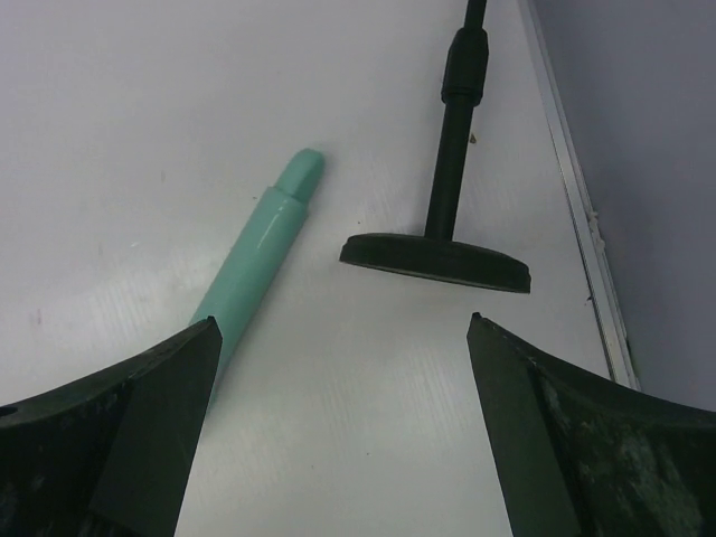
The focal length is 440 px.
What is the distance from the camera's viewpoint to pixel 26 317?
31.5 centimetres

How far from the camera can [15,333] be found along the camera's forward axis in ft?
1.034

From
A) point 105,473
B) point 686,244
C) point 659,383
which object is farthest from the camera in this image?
point 659,383

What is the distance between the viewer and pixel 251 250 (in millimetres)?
287

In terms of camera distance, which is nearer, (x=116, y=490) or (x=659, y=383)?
(x=116, y=490)

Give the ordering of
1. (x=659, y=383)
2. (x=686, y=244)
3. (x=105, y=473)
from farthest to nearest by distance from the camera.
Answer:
1. (x=659, y=383)
2. (x=686, y=244)
3. (x=105, y=473)

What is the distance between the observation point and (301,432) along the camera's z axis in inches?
12.61

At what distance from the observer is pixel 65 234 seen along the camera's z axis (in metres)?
0.313

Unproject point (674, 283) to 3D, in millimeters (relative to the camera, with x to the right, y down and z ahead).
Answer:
(204, 8, 282)

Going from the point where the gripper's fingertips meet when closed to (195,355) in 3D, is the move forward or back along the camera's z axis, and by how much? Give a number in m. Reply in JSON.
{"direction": "back", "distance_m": 0.022}

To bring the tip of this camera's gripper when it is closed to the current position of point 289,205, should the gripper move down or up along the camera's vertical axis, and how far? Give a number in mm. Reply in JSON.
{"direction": "up", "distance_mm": 62}

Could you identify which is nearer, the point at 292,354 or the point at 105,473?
the point at 105,473

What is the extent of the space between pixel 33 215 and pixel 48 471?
0.316 metres

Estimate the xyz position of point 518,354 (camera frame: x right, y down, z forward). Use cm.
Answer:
(3.8, 2.0, 10.6)

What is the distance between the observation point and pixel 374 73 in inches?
12.24

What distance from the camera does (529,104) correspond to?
31.4cm

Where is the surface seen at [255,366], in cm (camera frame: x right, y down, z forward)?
(-7.6, 6.9, 31.8)

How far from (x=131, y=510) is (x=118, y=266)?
0.859 ft

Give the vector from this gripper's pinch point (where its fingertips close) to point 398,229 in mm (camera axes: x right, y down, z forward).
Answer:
(33, -49, 166)

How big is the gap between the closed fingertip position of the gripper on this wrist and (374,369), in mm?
178

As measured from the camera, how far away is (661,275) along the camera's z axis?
0.949 ft

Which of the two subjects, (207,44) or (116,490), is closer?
(116,490)

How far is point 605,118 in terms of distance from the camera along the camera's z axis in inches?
11.84

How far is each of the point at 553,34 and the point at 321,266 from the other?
9.43 inches

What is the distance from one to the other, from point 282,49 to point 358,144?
86 millimetres

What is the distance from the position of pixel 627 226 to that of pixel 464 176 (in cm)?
11.9

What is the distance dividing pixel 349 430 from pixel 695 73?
0.302 metres
